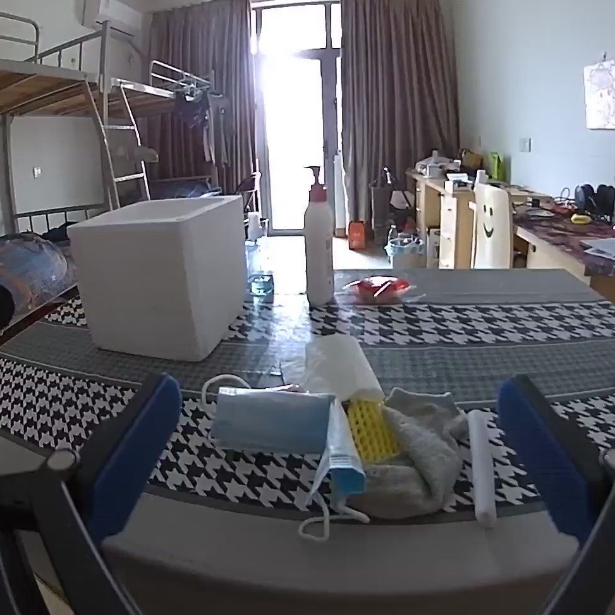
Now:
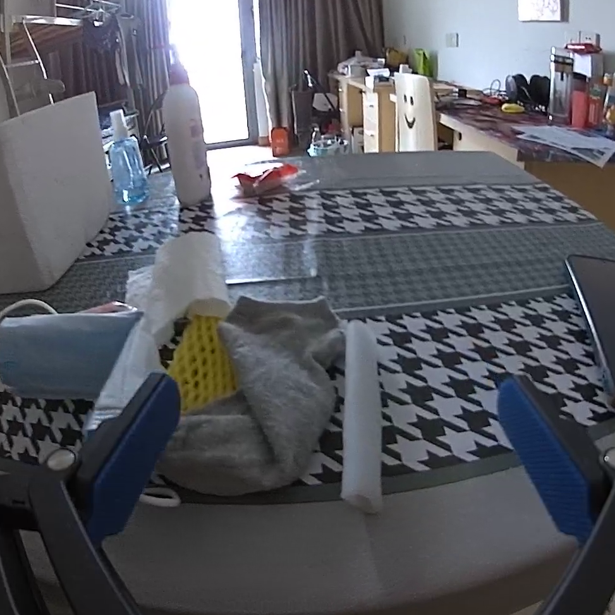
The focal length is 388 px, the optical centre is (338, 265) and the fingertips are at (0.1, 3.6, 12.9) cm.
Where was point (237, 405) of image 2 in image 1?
[404, 461]
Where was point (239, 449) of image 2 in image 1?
[412, 486]
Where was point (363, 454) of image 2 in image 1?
[487, 491]
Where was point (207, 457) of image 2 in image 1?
[392, 491]
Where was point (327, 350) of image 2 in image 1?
[457, 428]
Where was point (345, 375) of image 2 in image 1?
[469, 445]
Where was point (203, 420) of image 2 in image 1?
[388, 467]
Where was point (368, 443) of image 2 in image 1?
[489, 485]
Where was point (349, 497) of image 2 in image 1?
[479, 514]
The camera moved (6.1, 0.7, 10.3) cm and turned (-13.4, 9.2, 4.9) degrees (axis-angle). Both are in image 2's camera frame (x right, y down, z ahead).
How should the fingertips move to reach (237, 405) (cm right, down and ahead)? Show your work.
Same point in image 1: (404, 461)
Lens distortion: too large to triangulate
Depth by eye ≈ 17.4 cm
Right of the camera ≈ -4.9 cm
Down from the camera ≈ 6.7 cm
From the fingertips = (right, down, depth) - fingertips = (-4.9, 6.7, 17.4) - (0.1, 3.6, 12.9) = (-5.0, 3.1, 4.5) cm
Would the fingertips close on that exact spot? no
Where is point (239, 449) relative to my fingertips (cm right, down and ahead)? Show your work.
Same point in image 1: (412, 486)
Lens distortion: too large to triangulate
Depth by eye ≈ 14.8 cm
Right of the camera ≈ -4.2 cm
Down from the camera ≈ 7.8 cm
From the fingertips = (right, down, depth) - fingertips = (-4.2, 7.8, 14.8) - (0.1, 3.6, 12.9) = (-4.3, 4.2, 1.9) cm
Would the fingertips close on that exact spot? no
